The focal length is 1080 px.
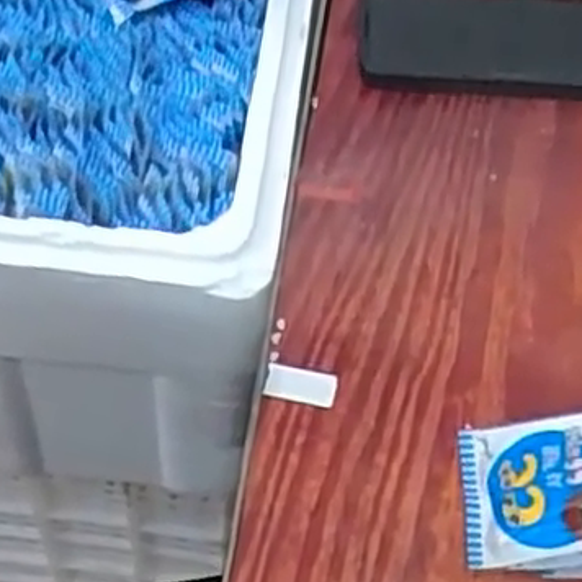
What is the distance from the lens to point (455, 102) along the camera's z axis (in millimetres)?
628

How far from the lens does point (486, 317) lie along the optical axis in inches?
21.10

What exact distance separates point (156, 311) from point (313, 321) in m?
0.078

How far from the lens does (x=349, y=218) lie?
574 millimetres

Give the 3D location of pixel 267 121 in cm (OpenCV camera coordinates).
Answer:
(-1.3, -9.5, 60.7)

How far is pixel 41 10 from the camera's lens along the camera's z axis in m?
0.679

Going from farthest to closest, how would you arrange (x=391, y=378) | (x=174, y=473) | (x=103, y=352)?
(x=174, y=473) → (x=103, y=352) → (x=391, y=378)

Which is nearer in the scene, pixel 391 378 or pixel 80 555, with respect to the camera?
pixel 391 378

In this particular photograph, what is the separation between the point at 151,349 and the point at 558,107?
275 mm

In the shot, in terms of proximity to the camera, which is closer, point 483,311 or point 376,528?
point 376,528

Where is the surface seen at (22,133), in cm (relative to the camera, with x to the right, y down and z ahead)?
(-15.1, -8.8, 60.4)

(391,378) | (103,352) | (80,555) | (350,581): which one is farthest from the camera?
(80,555)

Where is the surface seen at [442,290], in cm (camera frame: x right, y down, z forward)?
(7.6, -0.1, 54.7)

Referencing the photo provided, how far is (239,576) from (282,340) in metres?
0.115

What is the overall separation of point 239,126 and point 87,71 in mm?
109

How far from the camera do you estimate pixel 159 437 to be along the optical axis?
24.93 inches

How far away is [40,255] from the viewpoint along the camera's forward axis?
52.7 centimetres

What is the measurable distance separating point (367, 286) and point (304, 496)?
11.7cm

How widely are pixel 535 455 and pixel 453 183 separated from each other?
0.173m

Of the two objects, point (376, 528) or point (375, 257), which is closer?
point (376, 528)

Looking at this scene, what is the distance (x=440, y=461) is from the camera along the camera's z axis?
0.492 meters

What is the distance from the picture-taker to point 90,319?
0.549m

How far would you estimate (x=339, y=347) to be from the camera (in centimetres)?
52.3
